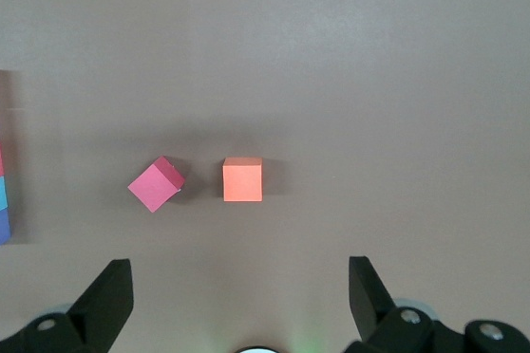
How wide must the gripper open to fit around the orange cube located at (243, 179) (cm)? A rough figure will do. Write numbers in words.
Six centimetres.
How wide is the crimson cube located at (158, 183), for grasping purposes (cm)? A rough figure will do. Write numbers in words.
Eight centimetres.
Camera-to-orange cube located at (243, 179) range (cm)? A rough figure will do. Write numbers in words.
Fifty-nine centimetres.
